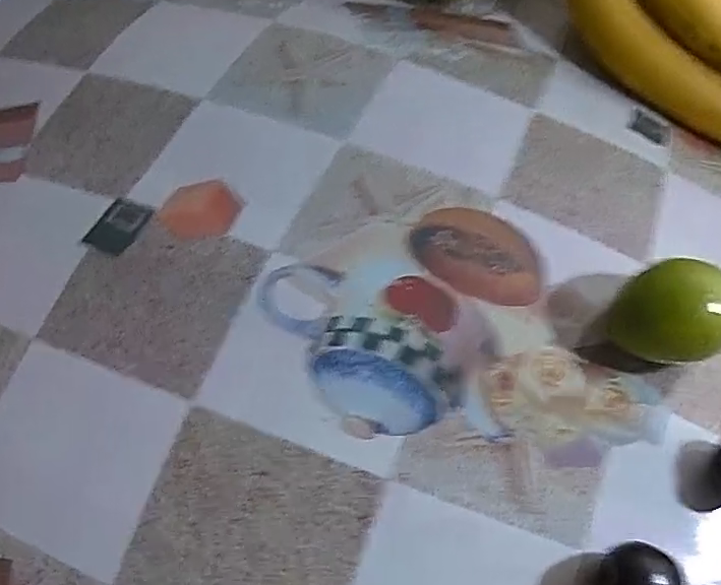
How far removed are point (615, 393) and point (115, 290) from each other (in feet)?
0.594

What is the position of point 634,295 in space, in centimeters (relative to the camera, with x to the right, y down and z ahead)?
(9.3, -0.2, 20.2)

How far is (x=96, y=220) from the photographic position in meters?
0.227

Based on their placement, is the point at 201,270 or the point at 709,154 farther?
the point at 709,154

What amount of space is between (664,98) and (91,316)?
28.1 centimetres

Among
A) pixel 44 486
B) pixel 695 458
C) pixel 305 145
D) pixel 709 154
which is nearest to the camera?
pixel 44 486

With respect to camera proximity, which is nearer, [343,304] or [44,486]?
[44,486]

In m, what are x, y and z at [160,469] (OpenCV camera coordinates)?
(-0.063, 0.051, 0.180)

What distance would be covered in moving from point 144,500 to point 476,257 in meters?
0.143

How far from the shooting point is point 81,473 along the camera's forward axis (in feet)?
0.580

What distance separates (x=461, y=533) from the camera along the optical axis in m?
0.176

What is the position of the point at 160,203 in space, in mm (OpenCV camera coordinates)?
(-77, -37, 233)

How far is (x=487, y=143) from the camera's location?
26.3 centimetres

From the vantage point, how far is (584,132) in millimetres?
276

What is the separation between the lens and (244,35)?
290 millimetres

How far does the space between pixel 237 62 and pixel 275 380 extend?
0.162m

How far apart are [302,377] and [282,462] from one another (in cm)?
2.9

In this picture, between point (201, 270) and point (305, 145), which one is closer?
point (201, 270)

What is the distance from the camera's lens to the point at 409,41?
298mm

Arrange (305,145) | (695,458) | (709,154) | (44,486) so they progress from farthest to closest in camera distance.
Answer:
(709,154), (305,145), (695,458), (44,486)

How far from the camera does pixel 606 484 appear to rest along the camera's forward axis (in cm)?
18.8

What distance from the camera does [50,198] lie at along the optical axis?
0.232 metres

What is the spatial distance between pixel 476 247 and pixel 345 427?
8.7 cm
